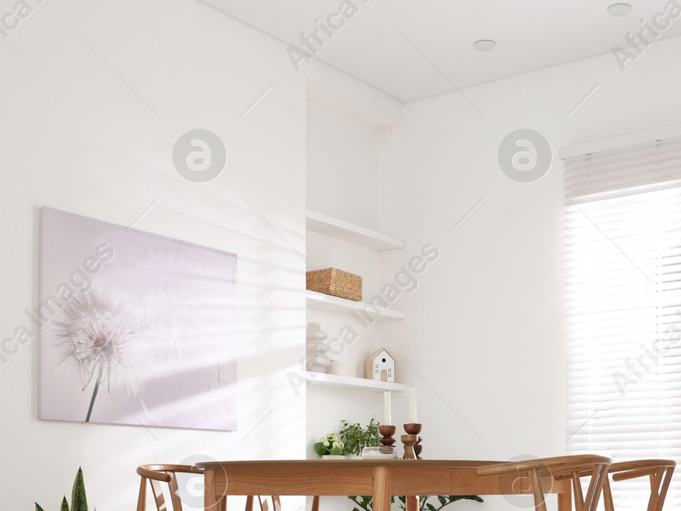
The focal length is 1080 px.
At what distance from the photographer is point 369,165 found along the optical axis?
7646 millimetres

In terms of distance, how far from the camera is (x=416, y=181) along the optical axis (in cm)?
752

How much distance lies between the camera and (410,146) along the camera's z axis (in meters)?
7.59

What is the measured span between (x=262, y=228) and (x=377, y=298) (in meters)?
1.58

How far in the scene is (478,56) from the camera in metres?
6.84

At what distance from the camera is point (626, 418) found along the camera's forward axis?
6276 mm

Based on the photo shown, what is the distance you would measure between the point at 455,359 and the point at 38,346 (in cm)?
312

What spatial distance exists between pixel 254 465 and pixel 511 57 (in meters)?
4.13

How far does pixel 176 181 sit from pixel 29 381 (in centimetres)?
141

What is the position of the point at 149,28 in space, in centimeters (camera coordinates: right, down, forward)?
(-98, -116, 566)

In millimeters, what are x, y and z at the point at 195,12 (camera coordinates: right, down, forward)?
(-787, -1318, 5977)

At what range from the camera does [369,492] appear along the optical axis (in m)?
3.23

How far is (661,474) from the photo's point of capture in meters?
3.69

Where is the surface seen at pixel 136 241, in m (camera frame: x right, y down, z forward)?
(-1.01, -0.07, 5.36)

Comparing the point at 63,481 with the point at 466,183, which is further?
the point at 466,183

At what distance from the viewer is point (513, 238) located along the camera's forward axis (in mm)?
6973

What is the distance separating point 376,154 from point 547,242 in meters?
1.54

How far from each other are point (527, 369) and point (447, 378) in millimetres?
599

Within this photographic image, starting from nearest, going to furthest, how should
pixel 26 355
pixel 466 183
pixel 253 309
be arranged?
pixel 26 355 → pixel 253 309 → pixel 466 183

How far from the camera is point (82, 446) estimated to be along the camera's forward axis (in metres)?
4.96

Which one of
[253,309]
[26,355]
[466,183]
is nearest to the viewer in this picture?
[26,355]

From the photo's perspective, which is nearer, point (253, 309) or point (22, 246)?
point (22, 246)

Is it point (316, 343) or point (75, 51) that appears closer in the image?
point (75, 51)
